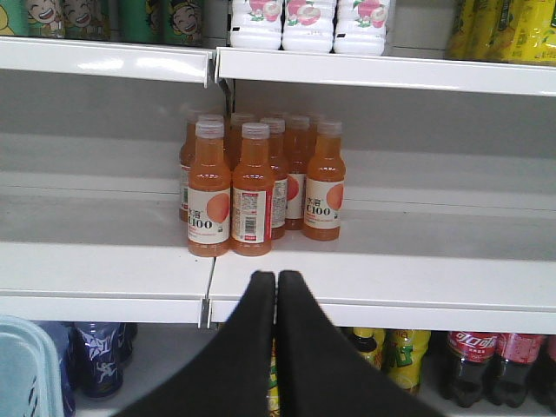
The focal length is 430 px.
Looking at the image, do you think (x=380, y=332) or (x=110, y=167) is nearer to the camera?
(x=380, y=332)

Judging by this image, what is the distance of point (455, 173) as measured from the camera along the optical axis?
871 mm

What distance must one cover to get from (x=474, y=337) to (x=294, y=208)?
1.245 ft

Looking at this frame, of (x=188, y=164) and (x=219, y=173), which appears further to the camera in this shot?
(x=188, y=164)

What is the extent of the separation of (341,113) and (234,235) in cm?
33.8

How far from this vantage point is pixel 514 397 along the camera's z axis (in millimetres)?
783

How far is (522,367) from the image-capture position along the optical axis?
76.3 centimetres

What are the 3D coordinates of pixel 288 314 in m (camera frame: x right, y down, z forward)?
(0.003, 0.025, 0.092)

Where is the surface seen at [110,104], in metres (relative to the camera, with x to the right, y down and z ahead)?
(-0.306, -0.169, 0.801)

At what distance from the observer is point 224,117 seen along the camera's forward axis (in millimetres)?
680

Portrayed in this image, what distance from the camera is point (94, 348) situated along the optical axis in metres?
0.724

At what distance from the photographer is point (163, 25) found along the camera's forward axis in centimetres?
69.6

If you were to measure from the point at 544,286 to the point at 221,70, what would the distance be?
0.549m

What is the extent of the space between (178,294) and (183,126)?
38.0 cm

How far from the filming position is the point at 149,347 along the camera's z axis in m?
0.892

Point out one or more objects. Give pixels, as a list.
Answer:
- basket (22, 365)

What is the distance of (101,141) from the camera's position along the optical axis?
823 mm

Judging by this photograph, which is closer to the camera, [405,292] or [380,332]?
[405,292]
